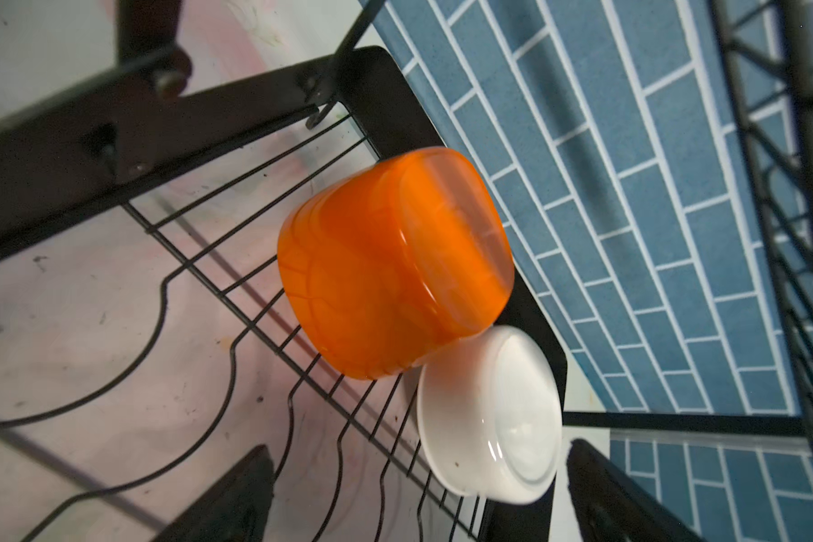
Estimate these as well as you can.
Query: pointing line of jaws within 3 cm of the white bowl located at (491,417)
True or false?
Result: False
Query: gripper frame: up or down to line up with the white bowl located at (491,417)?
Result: Down
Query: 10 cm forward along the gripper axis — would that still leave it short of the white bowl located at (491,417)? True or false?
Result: False
